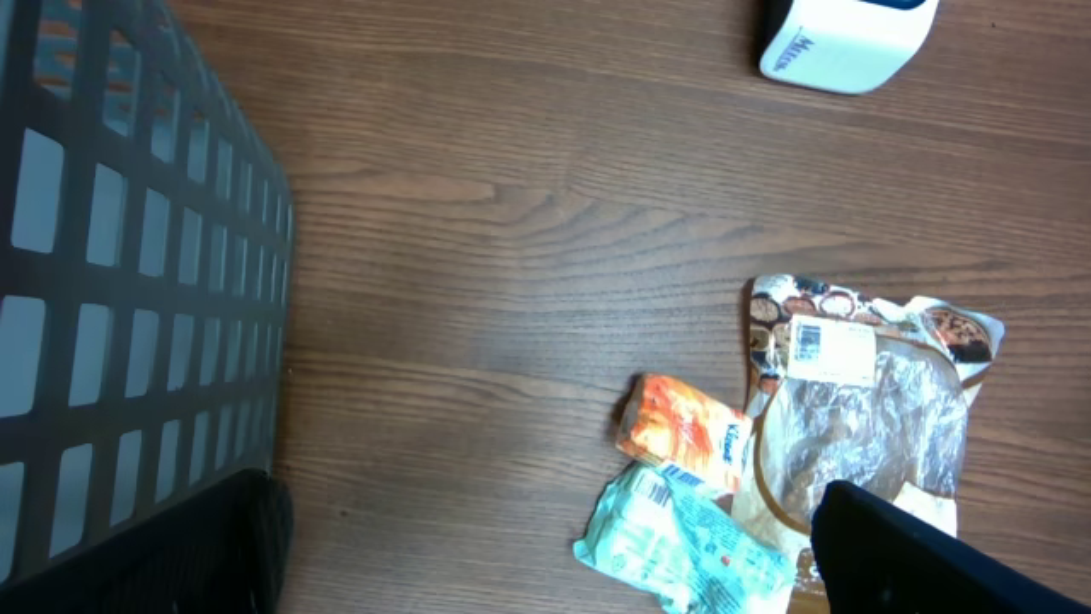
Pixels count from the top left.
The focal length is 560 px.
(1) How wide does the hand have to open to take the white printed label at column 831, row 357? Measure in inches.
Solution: 2.0 inches.
